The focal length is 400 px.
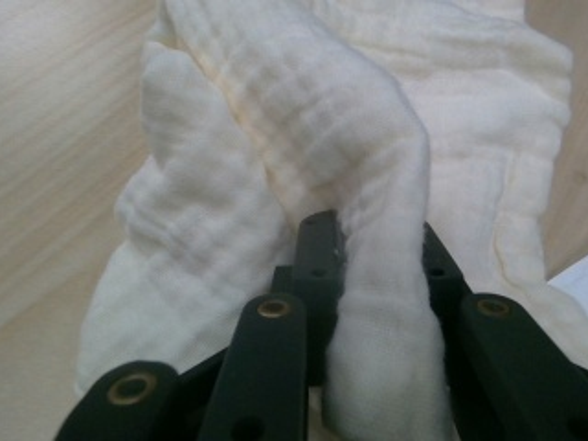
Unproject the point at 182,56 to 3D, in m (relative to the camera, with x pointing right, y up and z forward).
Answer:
(-0.031, 0.047, 0.115)

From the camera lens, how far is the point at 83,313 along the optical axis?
0.320ft

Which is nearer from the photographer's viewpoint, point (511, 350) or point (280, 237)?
point (511, 350)

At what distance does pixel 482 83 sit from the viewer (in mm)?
139

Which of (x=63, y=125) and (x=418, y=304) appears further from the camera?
(x=63, y=125)

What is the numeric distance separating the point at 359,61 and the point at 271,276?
0.065 metres

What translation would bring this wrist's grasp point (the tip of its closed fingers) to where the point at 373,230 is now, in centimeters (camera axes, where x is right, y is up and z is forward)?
(-0.1, 0.4, -2.4)

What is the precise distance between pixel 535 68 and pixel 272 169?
0.371 feet

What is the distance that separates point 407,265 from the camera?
79mm

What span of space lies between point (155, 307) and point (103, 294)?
0.014m

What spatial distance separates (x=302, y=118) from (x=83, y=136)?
0.073 m

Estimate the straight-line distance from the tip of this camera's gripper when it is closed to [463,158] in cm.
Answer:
4.2

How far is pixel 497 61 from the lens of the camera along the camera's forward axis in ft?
0.475

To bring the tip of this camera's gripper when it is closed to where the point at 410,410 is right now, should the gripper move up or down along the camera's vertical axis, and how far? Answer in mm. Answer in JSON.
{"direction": "down", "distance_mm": 27}

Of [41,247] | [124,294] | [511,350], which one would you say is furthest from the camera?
[41,247]

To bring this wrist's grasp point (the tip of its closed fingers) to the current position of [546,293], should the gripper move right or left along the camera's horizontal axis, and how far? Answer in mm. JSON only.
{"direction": "right", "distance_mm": 44}

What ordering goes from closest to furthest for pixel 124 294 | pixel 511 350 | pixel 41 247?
pixel 511 350, pixel 124 294, pixel 41 247

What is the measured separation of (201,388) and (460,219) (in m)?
0.077

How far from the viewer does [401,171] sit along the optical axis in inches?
3.67

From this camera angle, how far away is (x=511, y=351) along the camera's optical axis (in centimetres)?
5.7

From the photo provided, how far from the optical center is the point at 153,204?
9.5cm

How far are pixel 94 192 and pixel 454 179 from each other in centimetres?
10.6

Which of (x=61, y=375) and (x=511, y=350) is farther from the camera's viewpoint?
(x=61, y=375)

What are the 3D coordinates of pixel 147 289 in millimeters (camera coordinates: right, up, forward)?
(-32, -15, 91)

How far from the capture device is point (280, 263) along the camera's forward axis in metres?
0.094

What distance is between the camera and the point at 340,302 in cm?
7.8

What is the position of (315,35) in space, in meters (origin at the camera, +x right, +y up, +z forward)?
(0.006, 0.055, 0.118)
